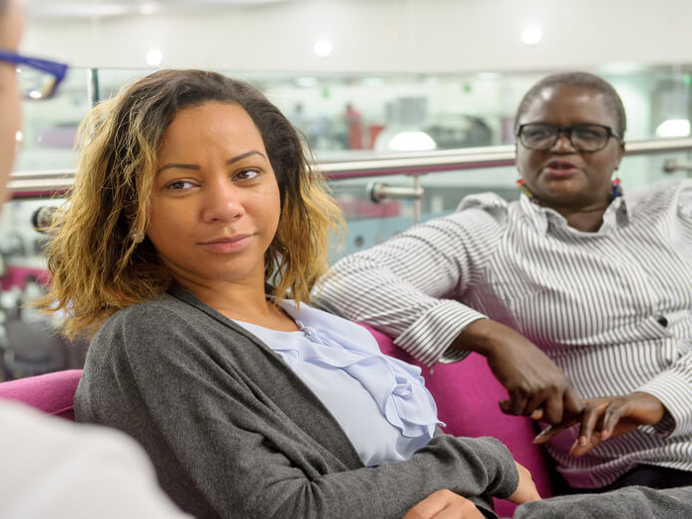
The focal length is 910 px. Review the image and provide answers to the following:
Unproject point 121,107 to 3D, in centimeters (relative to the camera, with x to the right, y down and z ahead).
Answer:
(-35, -24, 140)

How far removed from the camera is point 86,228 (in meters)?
1.37

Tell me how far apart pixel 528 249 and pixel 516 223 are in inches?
2.9

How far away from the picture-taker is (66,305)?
1418 millimetres

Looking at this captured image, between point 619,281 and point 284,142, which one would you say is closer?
point 284,142

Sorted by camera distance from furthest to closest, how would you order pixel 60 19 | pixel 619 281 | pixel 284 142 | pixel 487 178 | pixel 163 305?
pixel 60 19
pixel 487 178
pixel 619 281
pixel 284 142
pixel 163 305

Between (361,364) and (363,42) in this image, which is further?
(363,42)

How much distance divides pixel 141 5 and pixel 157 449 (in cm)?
958

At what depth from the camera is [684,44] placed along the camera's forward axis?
9650 millimetres

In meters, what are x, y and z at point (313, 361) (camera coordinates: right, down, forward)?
(-0.05, 0.16, 1.41)

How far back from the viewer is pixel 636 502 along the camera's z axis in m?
1.41

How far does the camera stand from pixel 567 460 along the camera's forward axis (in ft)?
6.55

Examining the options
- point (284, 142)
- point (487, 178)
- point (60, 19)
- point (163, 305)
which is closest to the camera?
point (163, 305)

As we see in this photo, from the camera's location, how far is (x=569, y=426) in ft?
5.70

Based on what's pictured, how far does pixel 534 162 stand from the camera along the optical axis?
89.4 inches

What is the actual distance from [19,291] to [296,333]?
520 centimetres

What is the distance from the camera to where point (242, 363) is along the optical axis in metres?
1.26

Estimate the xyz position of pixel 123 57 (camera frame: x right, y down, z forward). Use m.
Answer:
(-2.42, -2.19, 9.79)

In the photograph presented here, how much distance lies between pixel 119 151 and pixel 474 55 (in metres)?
9.90

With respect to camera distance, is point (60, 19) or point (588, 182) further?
point (60, 19)

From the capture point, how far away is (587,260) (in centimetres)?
207

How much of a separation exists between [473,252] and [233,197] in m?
0.79

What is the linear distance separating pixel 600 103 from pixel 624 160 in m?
1.35
